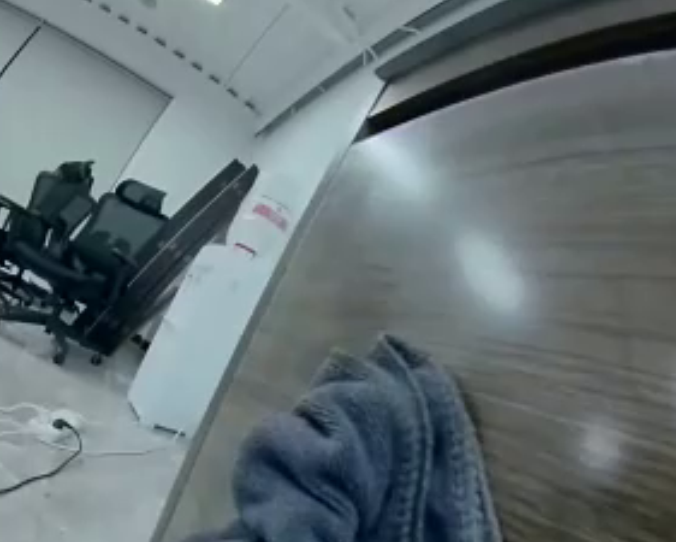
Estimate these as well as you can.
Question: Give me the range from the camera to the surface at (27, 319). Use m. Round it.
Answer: approx. 1.43m

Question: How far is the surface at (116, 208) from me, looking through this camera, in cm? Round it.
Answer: approx. 205cm

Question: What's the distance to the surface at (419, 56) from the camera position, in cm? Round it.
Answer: approx. 27cm

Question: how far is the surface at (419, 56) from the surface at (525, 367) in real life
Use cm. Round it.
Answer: approx. 26cm

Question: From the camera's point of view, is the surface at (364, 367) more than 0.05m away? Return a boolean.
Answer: true

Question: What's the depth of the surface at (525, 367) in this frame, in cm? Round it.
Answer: approx. 9cm

